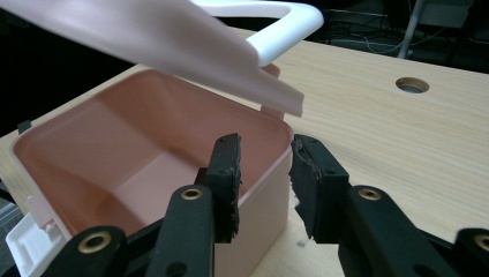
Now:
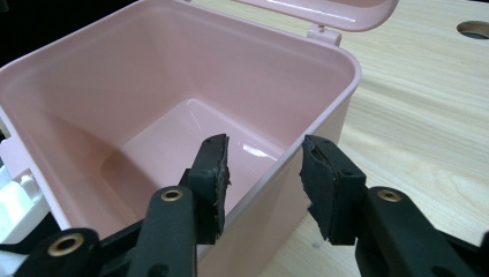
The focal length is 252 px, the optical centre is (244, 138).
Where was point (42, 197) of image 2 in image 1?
[61, 238]
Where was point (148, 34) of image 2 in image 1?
[140, 97]
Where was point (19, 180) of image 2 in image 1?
[44, 228]
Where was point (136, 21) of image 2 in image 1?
[131, 88]
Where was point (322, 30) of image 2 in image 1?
[270, 109]
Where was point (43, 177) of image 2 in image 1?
[62, 222]
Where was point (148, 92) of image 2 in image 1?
[138, 143]
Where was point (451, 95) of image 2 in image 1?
[389, 140]
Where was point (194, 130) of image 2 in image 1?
[178, 175]
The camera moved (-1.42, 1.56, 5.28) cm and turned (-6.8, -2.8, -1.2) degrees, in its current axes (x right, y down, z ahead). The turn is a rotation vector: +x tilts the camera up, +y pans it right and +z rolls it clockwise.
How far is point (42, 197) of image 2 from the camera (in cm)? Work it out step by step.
In image 1: (61, 238)
Lens distortion: small
Without the rotation = (61, 238) rotated by (6.8, 2.8, 1.2) degrees = (84, 199)
Parallax in x = 84 - 42 = 42 px
Pixels from centre = 84 - 244 = -160 px
Depth = (focal length * move right - pixels from centre * move ahead) / parallax = (252 * (-1.42) - (-160) * 5.28) / 42 = (-357.84 - (-844.8)) / 42 = 486.96 / 42 = 11.6 cm
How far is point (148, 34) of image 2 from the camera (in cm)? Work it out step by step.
In image 1: (140, 97)
Lens distortion: small
Without the rotation = (140, 97) rotated by (6.8, 2.8, 1.2) degrees = (153, 65)
Parallax in y = 65 - 34 = 31 px
Pixels from centre = 65 - 138 = -73 px
Depth = (focal length * move down - pixels from centre * move ahead) / parallax = (252 * 1.56 - (-73) * 5.28) / 31 = (393.12 - (-385.44)) / 31 = 778.56 / 31 = 25.1 cm
